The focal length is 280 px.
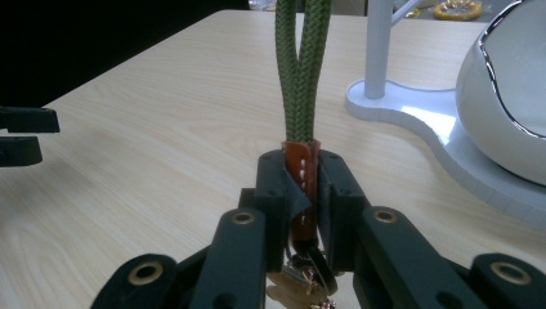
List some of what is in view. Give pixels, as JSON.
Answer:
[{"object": "keyring", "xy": [303, 174]}]

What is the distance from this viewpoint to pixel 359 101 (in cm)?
28.5

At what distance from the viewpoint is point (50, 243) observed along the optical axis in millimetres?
239

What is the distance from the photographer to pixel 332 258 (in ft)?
0.255

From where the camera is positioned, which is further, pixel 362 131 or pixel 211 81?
pixel 211 81

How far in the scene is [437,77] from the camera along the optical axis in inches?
12.39

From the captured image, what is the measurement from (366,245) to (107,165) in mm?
312

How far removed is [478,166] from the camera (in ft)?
0.667

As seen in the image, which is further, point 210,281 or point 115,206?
point 115,206

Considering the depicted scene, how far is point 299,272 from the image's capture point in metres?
0.087

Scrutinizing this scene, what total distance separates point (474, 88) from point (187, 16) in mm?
912

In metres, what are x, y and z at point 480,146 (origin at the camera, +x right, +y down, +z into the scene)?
(0.143, -0.006, 0.190)

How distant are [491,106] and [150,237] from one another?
10.02 inches

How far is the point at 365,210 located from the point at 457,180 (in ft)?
0.600

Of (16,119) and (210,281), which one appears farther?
(16,119)

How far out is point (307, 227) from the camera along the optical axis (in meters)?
0.087

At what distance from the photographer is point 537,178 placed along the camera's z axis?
0.165 m

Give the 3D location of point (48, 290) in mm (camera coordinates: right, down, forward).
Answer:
(-168, 102, 208)
